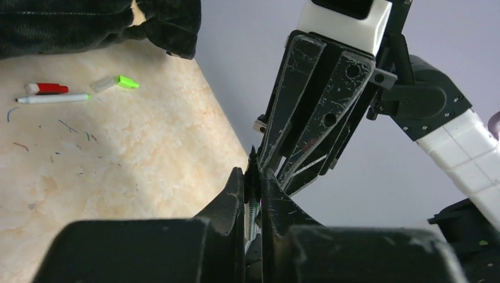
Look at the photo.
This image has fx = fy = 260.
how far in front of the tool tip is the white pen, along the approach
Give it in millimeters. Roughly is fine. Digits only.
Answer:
153
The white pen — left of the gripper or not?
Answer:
Yes.
